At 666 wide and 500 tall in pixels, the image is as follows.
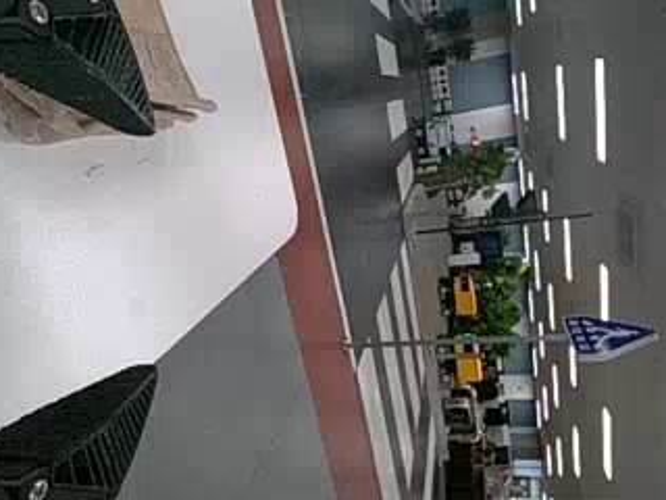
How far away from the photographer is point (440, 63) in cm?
1375.1

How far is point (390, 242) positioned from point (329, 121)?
218.7 cm

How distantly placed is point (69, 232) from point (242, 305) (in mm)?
2100

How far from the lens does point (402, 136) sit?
7710 mm

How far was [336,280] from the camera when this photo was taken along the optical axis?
3562 mm

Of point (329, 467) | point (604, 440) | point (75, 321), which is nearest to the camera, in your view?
point (75, 321)

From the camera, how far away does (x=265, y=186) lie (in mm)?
526

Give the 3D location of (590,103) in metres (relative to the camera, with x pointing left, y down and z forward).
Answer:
(-3.571, -2.043, 6.213)

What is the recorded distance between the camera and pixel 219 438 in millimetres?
2019

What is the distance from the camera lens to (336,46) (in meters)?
4.32

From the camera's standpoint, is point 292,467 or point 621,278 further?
point 621,278

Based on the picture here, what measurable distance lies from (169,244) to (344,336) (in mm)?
3358

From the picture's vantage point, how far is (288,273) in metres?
2.84

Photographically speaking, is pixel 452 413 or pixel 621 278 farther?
pixel 452 413

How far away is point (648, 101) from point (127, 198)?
5.27 meters

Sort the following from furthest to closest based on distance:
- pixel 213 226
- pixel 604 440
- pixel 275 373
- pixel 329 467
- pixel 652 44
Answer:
pixel 604 440 → pixel 652 44 → pixel 329 467 → pixel 275 373 → pixel 213 226

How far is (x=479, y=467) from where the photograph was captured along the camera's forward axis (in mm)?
8519

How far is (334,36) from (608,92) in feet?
11.55

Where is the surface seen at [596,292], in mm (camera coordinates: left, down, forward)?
(-3959, 643, 6745)

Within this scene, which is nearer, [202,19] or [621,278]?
[202,19]

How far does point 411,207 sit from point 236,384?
5535mm

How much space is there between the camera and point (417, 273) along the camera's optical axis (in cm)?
727.6

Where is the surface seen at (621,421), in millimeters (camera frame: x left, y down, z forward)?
(-3988, 2381, 6192)
